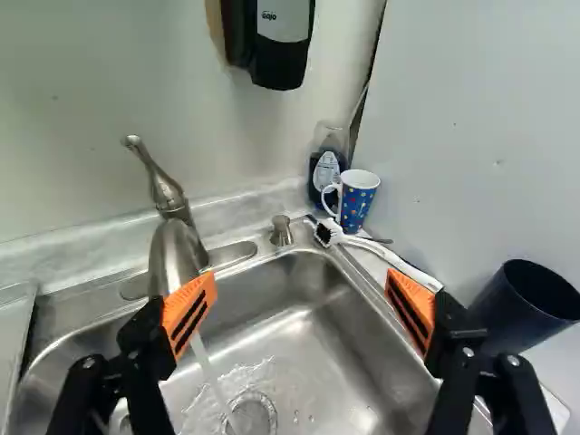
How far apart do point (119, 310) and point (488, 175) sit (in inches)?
24.58

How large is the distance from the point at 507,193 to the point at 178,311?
1.353ft

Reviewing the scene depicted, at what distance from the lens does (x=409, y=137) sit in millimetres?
403

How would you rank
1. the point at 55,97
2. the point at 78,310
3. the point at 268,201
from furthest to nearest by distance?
the point at 268,201, the point at 78,310, the point at 55,97

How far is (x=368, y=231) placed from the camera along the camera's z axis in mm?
556

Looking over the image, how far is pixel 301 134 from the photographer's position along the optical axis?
50.2 cm

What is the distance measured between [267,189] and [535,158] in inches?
17.93

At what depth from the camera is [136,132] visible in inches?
13.81

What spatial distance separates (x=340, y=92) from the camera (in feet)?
1.594

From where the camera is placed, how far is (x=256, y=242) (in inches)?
19.96

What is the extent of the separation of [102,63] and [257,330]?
56.4cm

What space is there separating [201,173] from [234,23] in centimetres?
25.4

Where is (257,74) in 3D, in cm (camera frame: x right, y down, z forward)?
(-6.0, -22.3, 31.6)

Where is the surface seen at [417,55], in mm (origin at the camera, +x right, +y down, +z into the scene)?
(197, -284, 353)

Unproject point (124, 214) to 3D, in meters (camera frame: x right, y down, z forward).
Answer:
(-0.336, -0.024, 0.414)

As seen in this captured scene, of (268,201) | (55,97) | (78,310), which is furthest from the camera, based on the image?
(268,201)

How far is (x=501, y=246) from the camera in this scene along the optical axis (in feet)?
1.046

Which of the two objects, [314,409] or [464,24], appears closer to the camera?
[464,24]

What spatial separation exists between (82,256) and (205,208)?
231mm

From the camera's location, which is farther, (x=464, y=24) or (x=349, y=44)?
(x=349, y=44)

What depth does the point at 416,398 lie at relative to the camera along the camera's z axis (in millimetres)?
356

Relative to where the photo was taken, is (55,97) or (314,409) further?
(314,409)

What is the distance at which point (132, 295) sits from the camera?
382 mm
